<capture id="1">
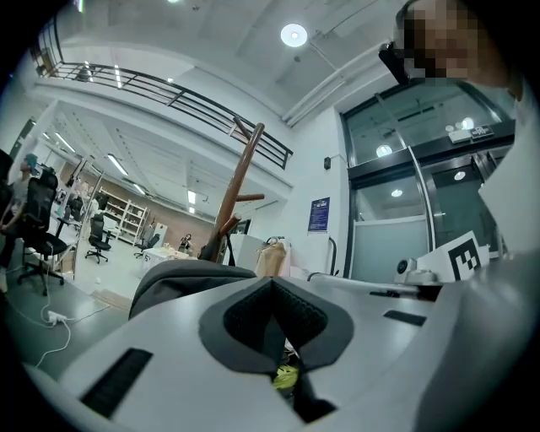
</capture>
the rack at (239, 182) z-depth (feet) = 1.2
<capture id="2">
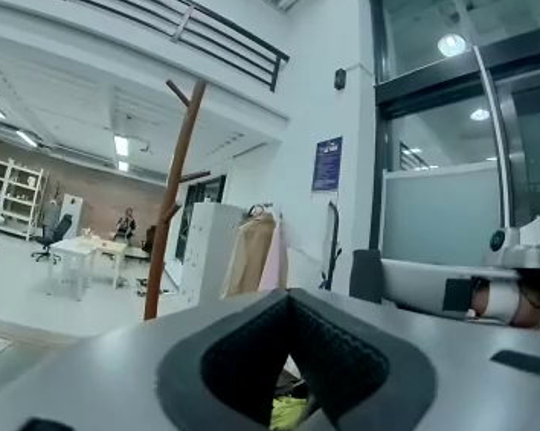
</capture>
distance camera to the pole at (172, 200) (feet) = 1.9
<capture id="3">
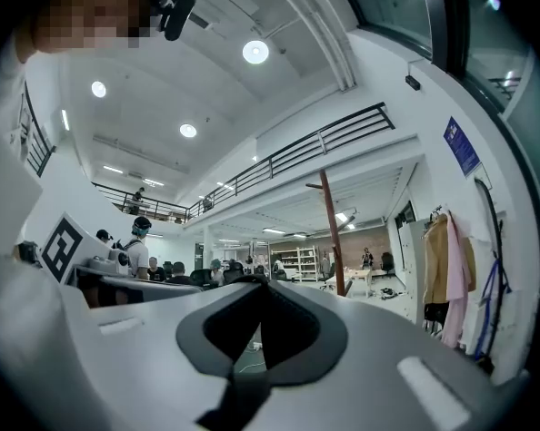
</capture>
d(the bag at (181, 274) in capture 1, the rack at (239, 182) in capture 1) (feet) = 0.9
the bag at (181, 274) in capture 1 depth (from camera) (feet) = 0.5
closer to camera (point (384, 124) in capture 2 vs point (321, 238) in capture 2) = point (321, 238) in capture 2
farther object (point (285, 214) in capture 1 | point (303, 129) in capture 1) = point (303, 129) in capture 1
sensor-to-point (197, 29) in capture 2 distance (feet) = 6.8
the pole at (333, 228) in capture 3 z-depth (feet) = 1.8
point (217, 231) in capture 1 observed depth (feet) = 1.0
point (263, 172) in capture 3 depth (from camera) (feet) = 11.2
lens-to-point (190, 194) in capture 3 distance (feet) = 24.1
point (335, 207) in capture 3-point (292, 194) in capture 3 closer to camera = point (292, 194) in capture 3
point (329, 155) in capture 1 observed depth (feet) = 6.0
